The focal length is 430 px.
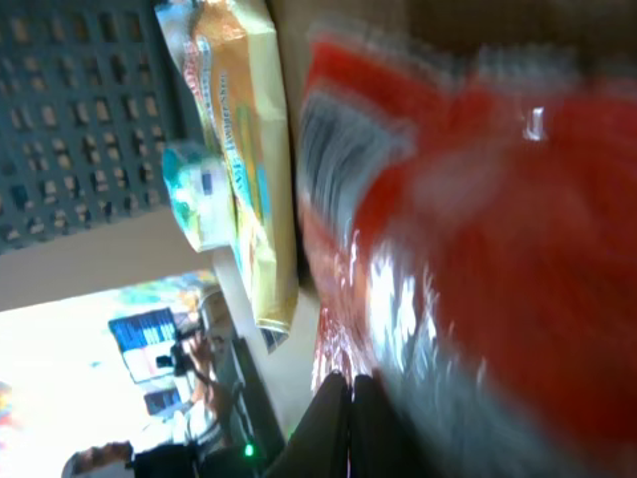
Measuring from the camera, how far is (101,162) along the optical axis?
0.45 m

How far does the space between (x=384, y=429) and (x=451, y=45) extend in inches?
2.89

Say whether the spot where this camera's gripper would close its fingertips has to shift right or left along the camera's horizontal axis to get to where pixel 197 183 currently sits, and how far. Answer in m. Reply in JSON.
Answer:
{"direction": "left", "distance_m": 0.074}

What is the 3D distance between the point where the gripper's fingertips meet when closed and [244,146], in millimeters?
131

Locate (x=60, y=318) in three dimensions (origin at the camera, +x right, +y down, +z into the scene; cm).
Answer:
(-145.0, 44.5, 251.9)

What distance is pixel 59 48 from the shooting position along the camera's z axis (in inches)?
15.82

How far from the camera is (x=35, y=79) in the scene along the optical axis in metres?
0.40

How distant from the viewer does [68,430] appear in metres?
2.56

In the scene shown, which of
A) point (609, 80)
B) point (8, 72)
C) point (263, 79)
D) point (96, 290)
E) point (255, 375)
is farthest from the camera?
point (96, 290)

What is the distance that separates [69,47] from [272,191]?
330mm

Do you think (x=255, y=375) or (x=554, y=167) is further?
(x=255, y=375)

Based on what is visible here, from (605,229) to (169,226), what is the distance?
3.118 ft

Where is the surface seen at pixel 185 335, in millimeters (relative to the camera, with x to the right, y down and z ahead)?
(-756, 549, 2514)

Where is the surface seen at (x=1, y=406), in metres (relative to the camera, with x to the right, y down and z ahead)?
(-1.741, 0.927, 2.486)

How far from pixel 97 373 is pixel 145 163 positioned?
2525 mm

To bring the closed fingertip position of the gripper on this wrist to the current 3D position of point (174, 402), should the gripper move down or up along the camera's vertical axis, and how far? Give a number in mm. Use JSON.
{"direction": "down", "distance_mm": 918}

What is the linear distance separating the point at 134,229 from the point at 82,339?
78.37 inches

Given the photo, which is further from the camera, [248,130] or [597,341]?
[248,130]

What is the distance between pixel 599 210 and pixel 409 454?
44 mm

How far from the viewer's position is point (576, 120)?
62 millimetres

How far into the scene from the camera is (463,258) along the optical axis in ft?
0.24

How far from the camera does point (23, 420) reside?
8.241 feet

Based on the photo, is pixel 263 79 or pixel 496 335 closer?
pixel 496 335

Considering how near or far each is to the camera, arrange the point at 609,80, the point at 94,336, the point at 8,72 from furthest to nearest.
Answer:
the point at 94,336 > the point at 8,72 > the point at 609,80

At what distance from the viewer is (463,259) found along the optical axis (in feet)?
0.24

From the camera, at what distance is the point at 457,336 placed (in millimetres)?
74

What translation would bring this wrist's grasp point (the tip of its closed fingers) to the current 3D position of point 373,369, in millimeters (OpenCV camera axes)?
(6, -5, 2)
